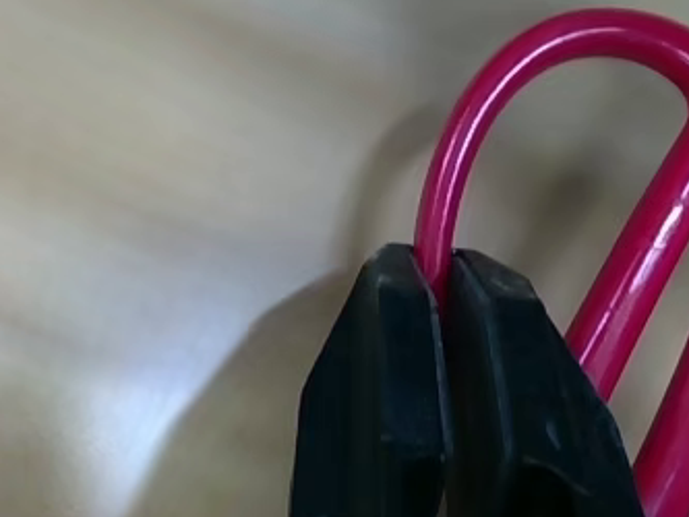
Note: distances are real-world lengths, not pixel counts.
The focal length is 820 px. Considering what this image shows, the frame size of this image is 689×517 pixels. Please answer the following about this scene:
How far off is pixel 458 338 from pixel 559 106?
7.7 cm

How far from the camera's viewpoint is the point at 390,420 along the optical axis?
0.082 meters

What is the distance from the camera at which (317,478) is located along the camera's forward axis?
0.082 m

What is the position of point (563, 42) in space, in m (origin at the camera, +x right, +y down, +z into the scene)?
(0.033, -0.032, 0.121)

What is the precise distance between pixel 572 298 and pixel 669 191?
0.123 ft

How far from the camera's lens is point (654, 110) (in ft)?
0.548

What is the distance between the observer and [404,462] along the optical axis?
0.078 meters

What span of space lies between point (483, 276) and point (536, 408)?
1.17 inches

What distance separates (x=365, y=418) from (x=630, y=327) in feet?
0.168

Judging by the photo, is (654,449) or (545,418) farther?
(654,449)

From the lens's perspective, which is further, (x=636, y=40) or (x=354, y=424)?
(x=636, y=40)

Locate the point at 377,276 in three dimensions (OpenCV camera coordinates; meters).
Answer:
(0.004, 0.002, 0.110)

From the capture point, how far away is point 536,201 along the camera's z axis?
0.155 meters

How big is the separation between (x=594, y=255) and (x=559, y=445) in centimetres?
8.3

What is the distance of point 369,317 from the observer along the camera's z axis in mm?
101

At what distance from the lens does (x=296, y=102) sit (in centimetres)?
15.0

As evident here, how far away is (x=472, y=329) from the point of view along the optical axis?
9.9cm

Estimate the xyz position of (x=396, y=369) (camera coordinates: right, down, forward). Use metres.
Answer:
(0.006, 0.012, 0.091)

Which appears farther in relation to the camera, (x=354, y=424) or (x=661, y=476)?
(x=661, y=476)

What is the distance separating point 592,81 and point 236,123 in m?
0.074

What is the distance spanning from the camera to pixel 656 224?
0.117 metres
